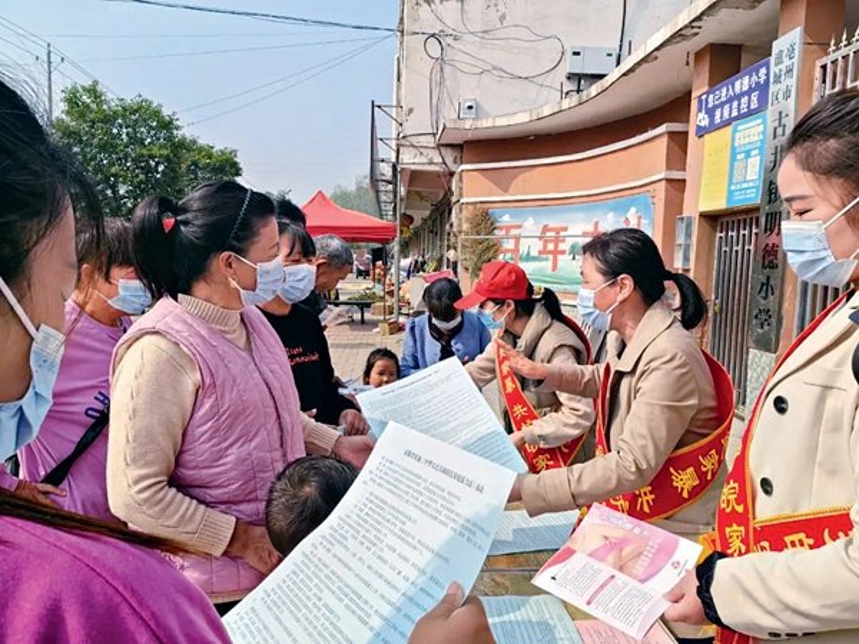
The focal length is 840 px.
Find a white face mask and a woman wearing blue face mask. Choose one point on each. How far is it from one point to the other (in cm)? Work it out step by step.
White face mask: pixel (262, 282), depth ≈ 184.2 cm
Woman wearing blue face mask: pixel (206, 388), depth ≈ 159.5 cm
Gap in the image plane ≈ 22.1 cm
Depth gap = 184.2 - 159.5 = 24.7 cm
Straight-line distance = √(gap in the image plane² + depth gap²) = √(22.1² + 24.7²) = 33.1 cm
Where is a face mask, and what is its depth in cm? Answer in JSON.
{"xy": [591, 309], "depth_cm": 216.4}
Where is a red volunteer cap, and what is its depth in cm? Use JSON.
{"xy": [497, 285], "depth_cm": 274.5}
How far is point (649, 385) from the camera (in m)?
1.815
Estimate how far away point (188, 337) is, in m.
1.610
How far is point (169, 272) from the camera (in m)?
1.767
